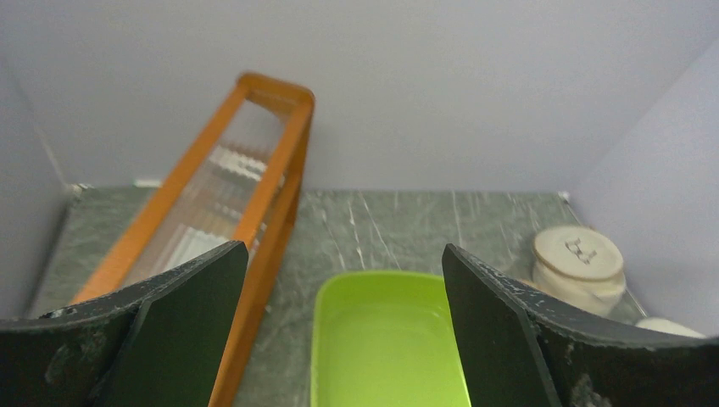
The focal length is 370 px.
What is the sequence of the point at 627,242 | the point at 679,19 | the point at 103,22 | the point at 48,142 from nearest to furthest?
1. the point at 103,22
2. the point at 48,142
3. the point at 679,19
4. the point at 627,242

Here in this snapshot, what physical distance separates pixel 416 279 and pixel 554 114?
18.85 inches

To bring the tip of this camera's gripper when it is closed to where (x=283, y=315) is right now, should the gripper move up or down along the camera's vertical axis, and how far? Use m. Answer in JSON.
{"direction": "down", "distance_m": 0.162}

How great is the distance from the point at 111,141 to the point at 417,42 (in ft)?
1.816

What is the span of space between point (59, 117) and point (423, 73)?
0.610m

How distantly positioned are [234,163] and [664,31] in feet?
2.645

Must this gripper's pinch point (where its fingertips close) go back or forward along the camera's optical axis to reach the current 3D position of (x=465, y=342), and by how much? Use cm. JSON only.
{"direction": "back", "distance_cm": 3.2}

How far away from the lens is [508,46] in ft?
2.100

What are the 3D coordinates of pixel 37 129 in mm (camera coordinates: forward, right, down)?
(586, -520, -124)

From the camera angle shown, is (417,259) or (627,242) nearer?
(417,259)

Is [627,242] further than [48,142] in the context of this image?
Yes

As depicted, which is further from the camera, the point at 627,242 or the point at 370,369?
the point at 627,242

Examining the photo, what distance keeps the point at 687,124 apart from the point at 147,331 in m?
1.005

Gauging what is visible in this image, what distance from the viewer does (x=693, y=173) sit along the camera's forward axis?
73.6 cm

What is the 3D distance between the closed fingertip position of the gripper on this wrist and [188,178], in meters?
0.285

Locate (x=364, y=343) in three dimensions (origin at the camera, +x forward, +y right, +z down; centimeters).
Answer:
(59.5, 0.9, 22.5)

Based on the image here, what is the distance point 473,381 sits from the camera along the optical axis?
0.108 meters

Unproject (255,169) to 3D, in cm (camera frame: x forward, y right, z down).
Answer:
(54.2, -15.2, -5.4)

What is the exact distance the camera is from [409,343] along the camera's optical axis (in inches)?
24.10

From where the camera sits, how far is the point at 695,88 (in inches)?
28.80

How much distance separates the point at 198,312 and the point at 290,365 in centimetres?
49.6

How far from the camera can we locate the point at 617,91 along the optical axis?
76.4 cm

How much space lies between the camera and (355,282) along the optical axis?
0.602 m

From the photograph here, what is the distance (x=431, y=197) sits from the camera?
0.867 meters

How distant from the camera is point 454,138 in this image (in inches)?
30.65

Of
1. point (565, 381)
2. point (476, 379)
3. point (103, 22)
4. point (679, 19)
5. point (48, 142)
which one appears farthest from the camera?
point (679, 19)

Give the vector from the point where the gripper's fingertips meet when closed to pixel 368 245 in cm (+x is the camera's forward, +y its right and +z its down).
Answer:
(58.3, 2.6, 6.2)
